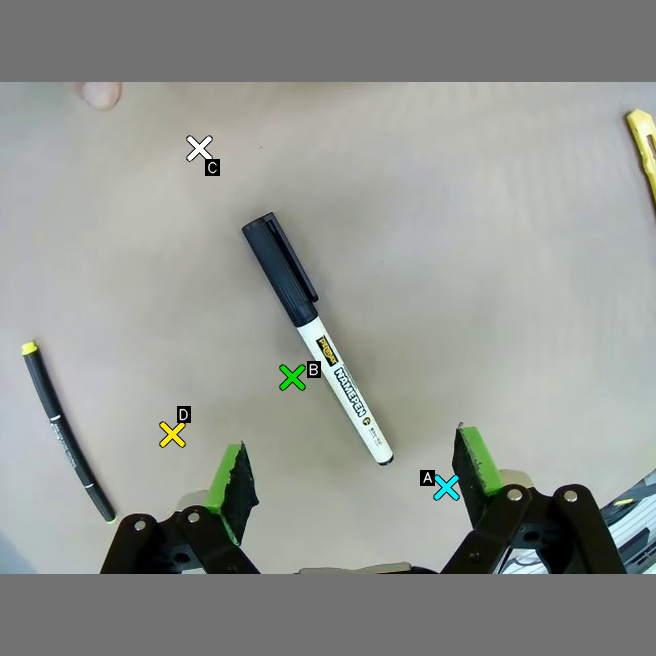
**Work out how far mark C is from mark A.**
I get 23 cm.

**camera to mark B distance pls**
It's 18 cm away.

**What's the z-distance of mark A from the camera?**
The depth is 20 cm.

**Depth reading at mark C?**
Its depth is about 15 cm.

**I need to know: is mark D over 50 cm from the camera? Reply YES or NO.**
NO.

